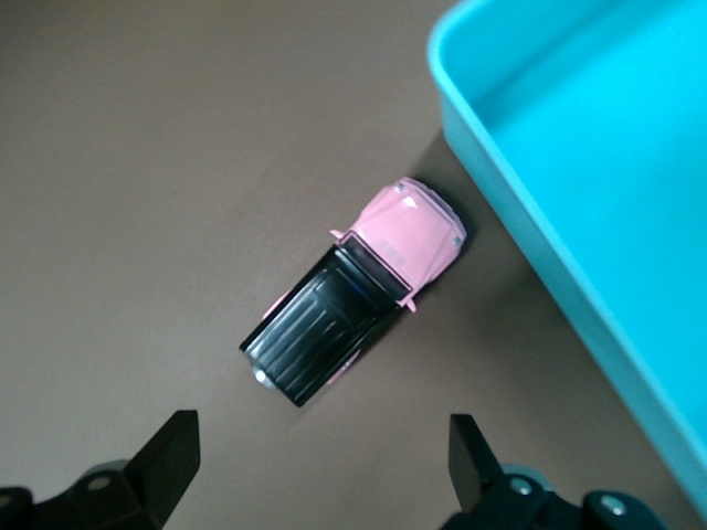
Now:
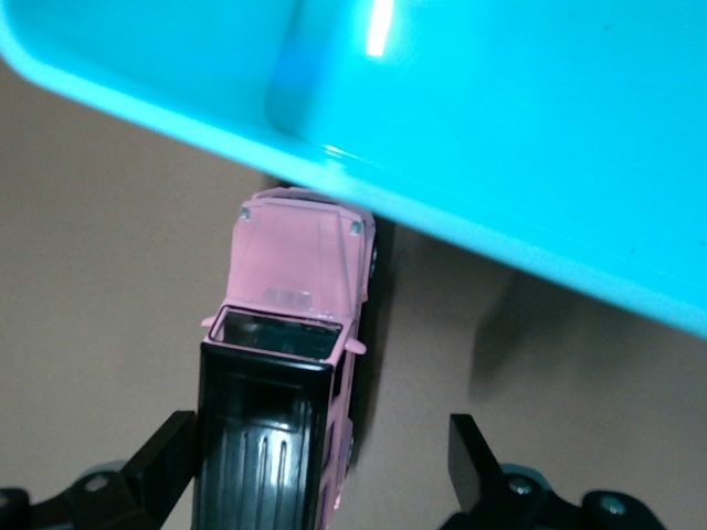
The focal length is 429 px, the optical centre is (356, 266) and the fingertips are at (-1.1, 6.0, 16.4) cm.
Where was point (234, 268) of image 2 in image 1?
[370, 212]
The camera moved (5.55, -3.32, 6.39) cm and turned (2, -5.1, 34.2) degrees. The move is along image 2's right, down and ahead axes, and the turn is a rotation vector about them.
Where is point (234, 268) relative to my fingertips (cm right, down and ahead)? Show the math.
Same point in image 1: (370, 212)
Lens distortion: small
With the camera's turn undone = (370, 212) rotated by (-2, 5.1, -34.2) degrees = (378, 217)
Shift in x = 378 - 234 = 144 px
Pixels from centre = 378 - 356 = 22 px
Depth = (focal length * move right - pixels from centre * move ahead) / shift = (429 * 5.55 - 22 * 6.39) / 144 = (2380.95 - 140.58) / 144 = 2240.37 / 144 = 15.6 cm
Right of the camera = (x - centre x) * depth / focal length = (234 - 356) * 15.6 / 429 = -4.4 cm
Down from the camera = (y - centre y) * depth / focal length = (268 - 266) * 15.6 / 429 = 0.1 cm
Offset = (right, down, depth) - fingertips = (-4.4, 0.1, 15.6) - (-1.1, 6.0, 16.4) = (-3.3, -5.9, -0.8) cm
Between the fingers? no
